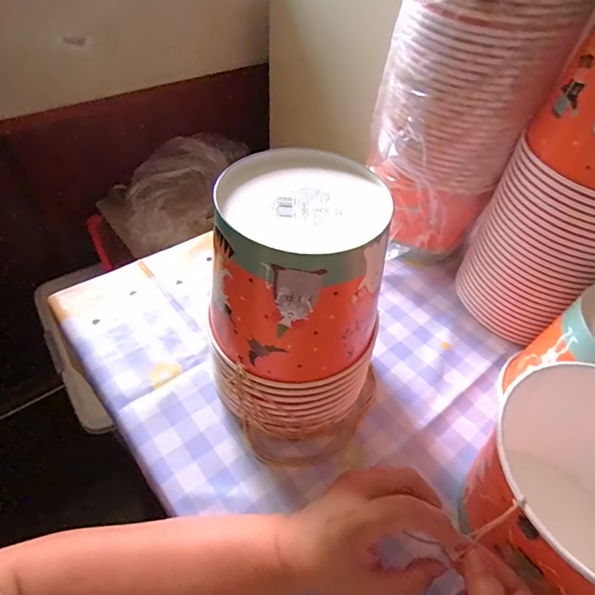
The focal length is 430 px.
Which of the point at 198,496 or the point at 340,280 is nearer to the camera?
the point at 340,280

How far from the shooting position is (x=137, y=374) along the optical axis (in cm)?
46.3

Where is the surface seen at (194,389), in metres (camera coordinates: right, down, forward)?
(-0.110, 0.097, 0.457)

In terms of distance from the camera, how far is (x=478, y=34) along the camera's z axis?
0.389 m

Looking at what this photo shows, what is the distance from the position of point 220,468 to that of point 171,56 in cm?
114.4

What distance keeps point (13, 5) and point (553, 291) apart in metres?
0.880

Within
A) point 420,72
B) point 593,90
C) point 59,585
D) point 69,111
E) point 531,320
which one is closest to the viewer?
point 59,585

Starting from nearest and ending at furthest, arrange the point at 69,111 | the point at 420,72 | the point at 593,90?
the point at 593,90, the point at 420,72, the point at 69,111

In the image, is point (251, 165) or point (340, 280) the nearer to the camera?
point (340, 280)

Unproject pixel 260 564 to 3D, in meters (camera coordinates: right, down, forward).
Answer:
(-0.026, 0.189, 0.305)

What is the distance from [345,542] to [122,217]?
77.0 centimetres

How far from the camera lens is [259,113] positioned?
1.085 meters

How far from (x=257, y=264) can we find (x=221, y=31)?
117.7 centimetres

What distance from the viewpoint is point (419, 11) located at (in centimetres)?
41.0

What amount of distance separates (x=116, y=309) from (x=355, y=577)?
385mm

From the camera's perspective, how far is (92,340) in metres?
0.485

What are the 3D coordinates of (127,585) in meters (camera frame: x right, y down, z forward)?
(-0.113, 0.191, 0.286)

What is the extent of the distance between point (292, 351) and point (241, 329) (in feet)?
0.144

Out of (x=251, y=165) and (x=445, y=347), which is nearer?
(x=251, y=165)

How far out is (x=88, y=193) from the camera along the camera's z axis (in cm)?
93.5

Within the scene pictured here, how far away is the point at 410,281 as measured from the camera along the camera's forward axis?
1.970 feet

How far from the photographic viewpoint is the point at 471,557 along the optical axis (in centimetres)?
28.1

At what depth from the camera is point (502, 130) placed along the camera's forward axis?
457mm
